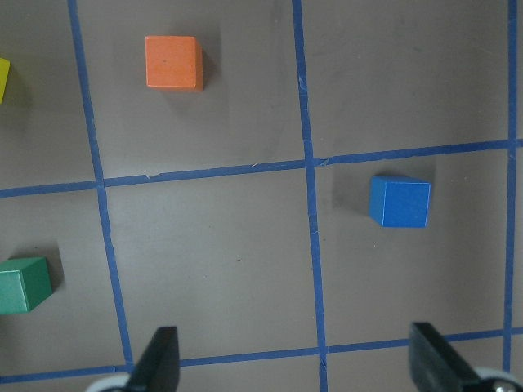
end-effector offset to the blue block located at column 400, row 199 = Right by 5.2 inches, up by 1.1 inches, forward by 9.6 inches.
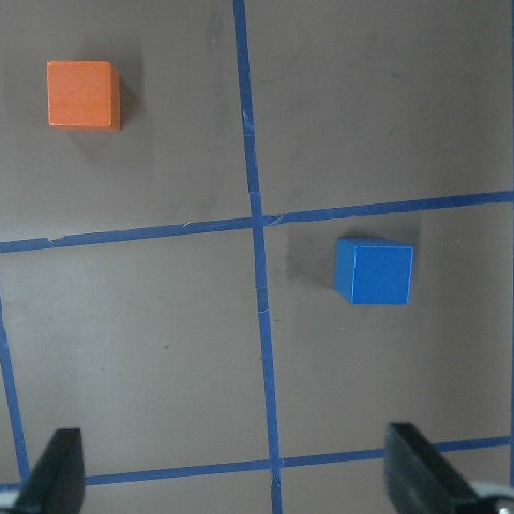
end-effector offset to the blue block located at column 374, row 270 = Right by 5.3 inches, up by 0.8 inches, forward by 9.8 inches.
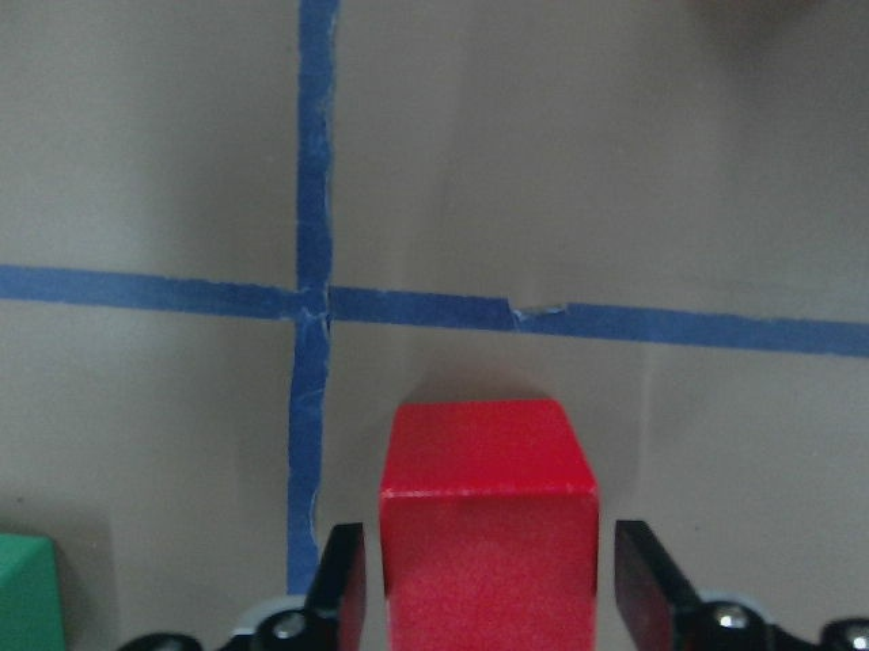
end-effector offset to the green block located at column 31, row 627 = Left by 5.3 inches, down by 1.4 inches, forward by 1.0 inches.
